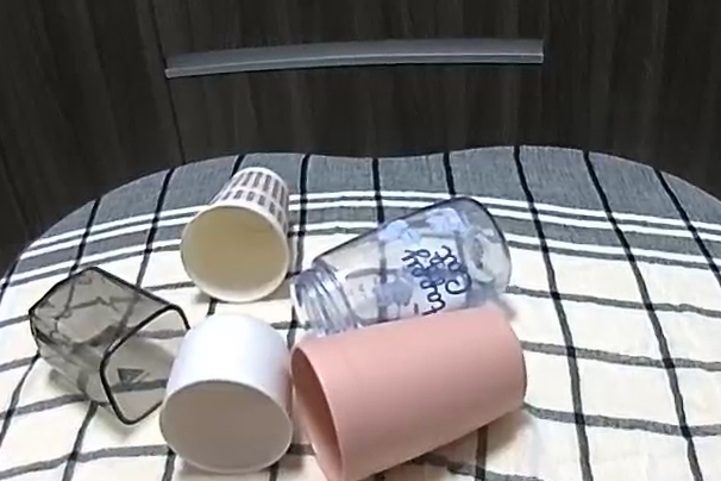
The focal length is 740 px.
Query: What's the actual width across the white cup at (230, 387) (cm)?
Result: 6.1cm
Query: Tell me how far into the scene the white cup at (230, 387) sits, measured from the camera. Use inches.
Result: 13.4in
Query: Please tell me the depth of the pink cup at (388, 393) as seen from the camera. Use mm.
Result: 339mm
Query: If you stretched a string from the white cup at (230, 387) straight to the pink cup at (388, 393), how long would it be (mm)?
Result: 77mm
